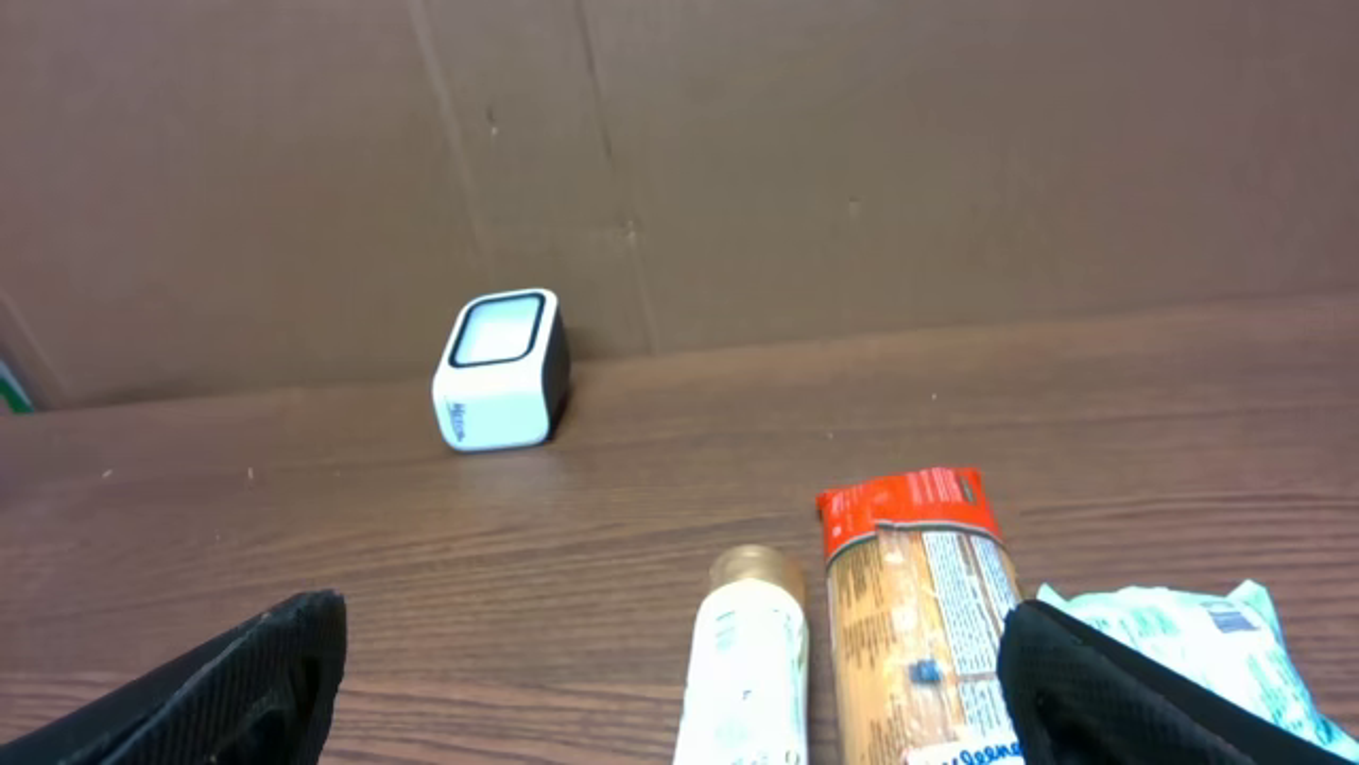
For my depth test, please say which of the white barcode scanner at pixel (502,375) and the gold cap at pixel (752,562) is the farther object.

white barcode scanner

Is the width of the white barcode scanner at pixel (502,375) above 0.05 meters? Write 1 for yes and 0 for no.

1

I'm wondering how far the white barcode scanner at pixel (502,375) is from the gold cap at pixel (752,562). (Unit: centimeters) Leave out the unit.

28.7

